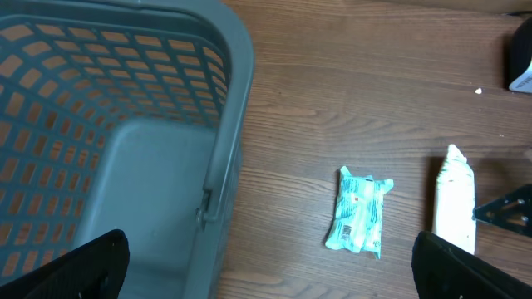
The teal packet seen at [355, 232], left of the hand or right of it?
Right, as far as I can tell.
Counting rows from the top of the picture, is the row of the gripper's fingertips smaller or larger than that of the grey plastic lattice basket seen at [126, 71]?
The row number is larger for the gripper's fingertips.
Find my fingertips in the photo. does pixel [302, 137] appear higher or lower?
Pixel [302, 137] is higher in the photo.
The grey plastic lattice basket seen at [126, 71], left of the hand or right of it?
Left, as far as I can tell.
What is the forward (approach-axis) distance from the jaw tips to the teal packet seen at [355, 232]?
Something like 23.3 cm.
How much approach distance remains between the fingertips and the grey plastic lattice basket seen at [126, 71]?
25.7 cm along the approach axis.
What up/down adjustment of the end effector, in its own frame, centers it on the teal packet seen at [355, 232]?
Shift 21.2 cm down.
